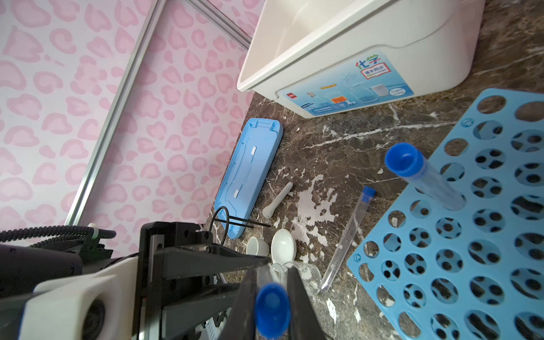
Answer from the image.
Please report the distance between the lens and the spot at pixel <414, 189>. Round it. 19 cm
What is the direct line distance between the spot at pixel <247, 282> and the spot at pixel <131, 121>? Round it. 75 cm
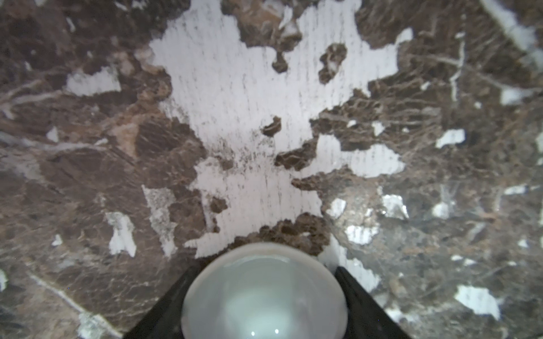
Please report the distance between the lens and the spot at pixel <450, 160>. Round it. 8 cm
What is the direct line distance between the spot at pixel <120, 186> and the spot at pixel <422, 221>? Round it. 14 cm
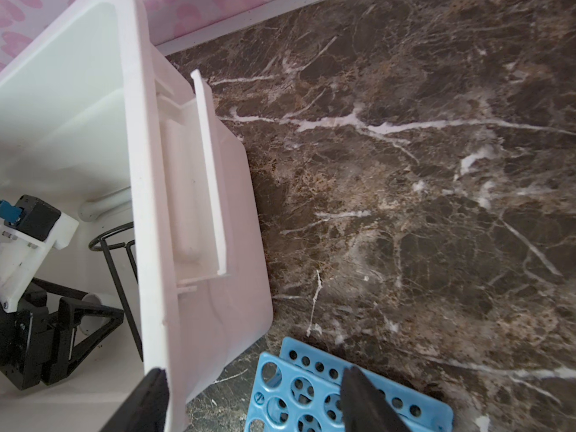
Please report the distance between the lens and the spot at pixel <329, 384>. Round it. 20 cm
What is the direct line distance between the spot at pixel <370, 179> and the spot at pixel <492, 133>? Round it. 9 cm
